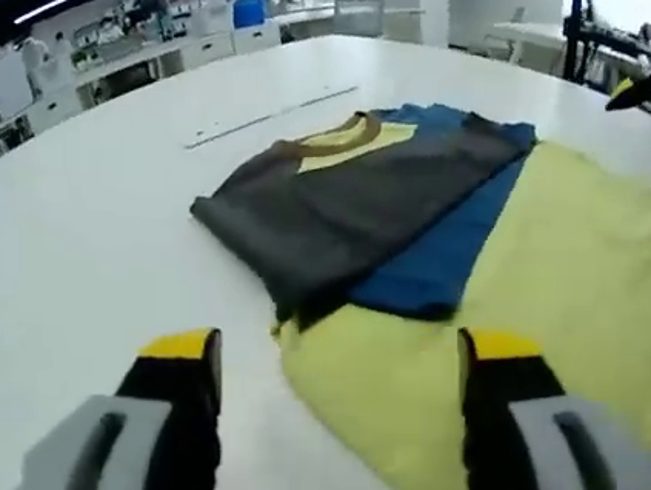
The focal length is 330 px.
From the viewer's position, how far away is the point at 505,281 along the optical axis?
188 millimetres

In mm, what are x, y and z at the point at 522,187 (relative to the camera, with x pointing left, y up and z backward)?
(-182, 48, -257)

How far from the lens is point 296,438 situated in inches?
5.39

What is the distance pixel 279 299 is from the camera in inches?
7.34

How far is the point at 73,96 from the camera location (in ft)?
4.766

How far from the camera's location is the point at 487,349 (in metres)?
0.096

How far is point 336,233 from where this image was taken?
8.94 inches

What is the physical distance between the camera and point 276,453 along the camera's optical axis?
13.1cm

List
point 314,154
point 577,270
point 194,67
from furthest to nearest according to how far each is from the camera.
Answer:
point 194,67
point 314,154
point 577,270

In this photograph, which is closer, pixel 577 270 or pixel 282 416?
pixel 282 416

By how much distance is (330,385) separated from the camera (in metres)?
0.155

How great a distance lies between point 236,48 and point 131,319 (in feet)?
7.876

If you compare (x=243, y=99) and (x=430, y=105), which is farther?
(x=243, y=99)

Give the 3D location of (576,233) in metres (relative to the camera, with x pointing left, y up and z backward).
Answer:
(-0.201, 0.001, -0.206)

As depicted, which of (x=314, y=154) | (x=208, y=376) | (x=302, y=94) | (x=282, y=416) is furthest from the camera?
(x=302, y=94)

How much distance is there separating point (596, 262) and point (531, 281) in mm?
66

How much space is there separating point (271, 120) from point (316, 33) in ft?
9.408

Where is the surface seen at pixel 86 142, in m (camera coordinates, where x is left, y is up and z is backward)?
(0.459, 0.174, -0.475)

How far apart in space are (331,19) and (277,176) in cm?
293.5

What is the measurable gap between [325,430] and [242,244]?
0.454 ft

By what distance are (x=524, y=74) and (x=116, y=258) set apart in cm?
79.2

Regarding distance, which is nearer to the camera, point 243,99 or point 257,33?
point 243,99

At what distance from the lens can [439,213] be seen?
23.6 cm
